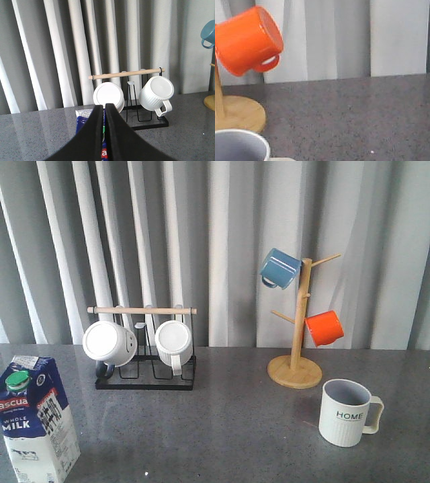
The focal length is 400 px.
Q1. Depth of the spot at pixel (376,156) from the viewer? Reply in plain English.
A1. It's about 488 millimetres away.

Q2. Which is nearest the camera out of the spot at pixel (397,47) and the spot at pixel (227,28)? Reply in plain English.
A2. The nearer one is the spot at pixel (227,28).

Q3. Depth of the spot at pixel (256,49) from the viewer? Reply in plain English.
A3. Estimated at 481 millimetres.

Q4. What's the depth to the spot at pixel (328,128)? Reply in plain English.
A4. Approximately 546 millimetres.

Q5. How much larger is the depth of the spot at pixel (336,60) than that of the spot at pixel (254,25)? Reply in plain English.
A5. 197 millimetres farther.

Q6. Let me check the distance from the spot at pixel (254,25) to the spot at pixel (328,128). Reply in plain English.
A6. Roughly 174 millimetres.

